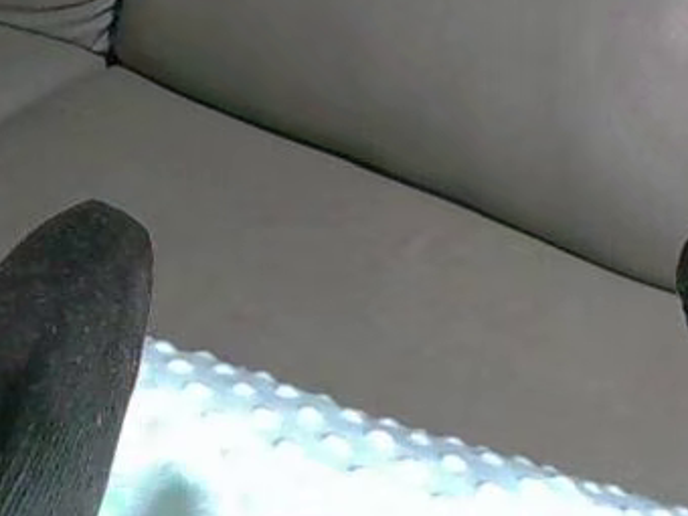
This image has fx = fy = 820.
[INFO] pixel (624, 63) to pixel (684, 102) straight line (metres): 0.049
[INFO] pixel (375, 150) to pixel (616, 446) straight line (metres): 0.269
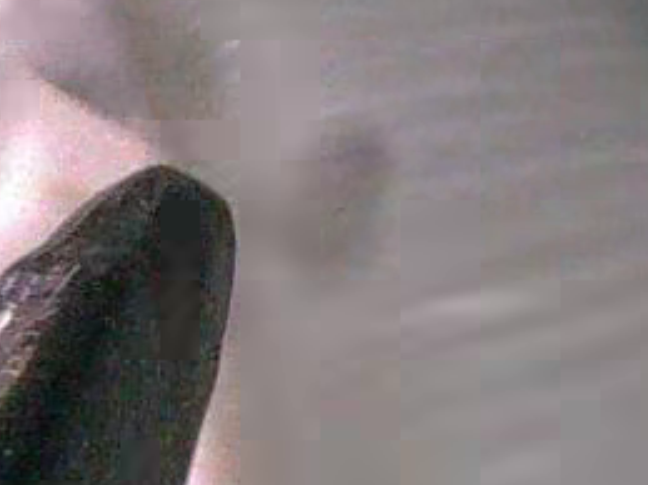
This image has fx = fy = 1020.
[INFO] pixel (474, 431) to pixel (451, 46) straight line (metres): 0.171
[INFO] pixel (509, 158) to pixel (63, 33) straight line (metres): 0.738
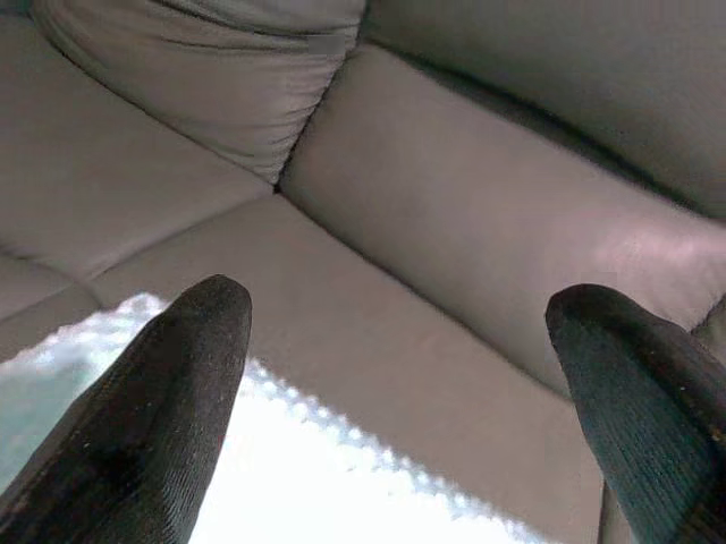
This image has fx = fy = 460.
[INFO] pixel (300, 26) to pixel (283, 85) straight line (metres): 0.082
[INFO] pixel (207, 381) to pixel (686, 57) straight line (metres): 0.554
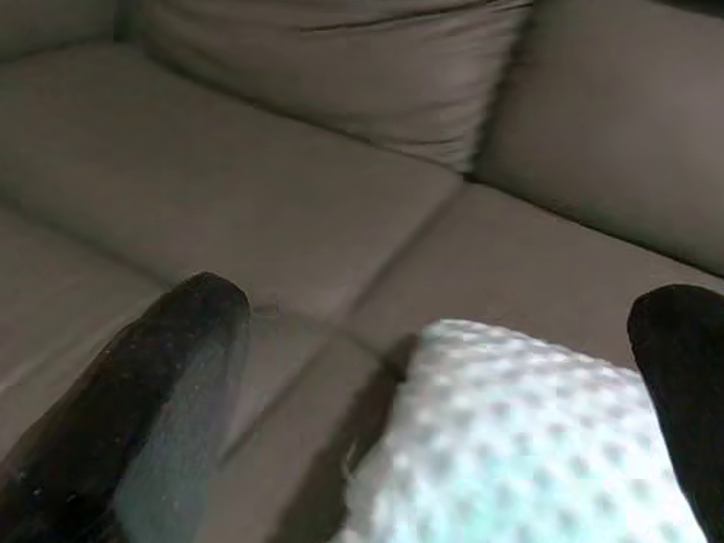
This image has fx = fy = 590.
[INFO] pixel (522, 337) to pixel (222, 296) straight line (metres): 0.329
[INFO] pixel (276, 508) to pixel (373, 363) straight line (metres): 0.144
